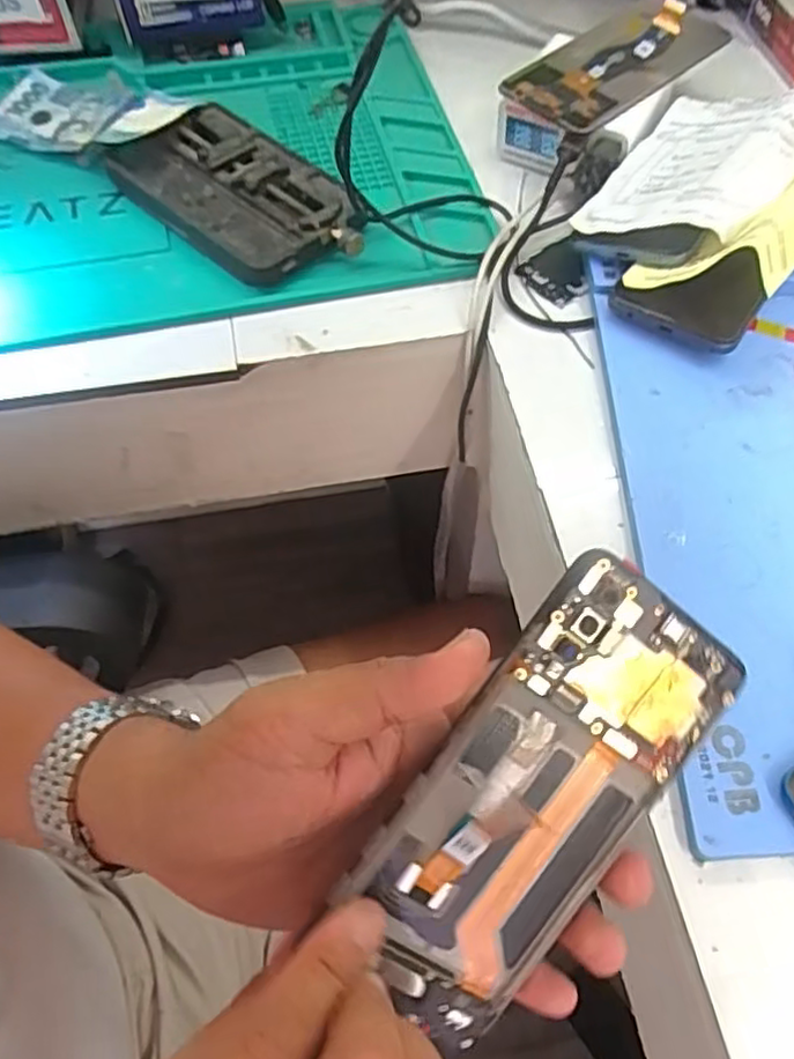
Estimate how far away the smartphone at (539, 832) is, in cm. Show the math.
Opposite edges: (675, 603), (389, 990)
True span parallel to the image plane ≈ 15.2 cm
Span in pixels = √((675 - 389)² + (990 - 603)²) = 481 px
Focal length ≈ 750 px
Depth = focal length × true span / span in pixels = 750 × 15.2 / 481 = 23.7 cm
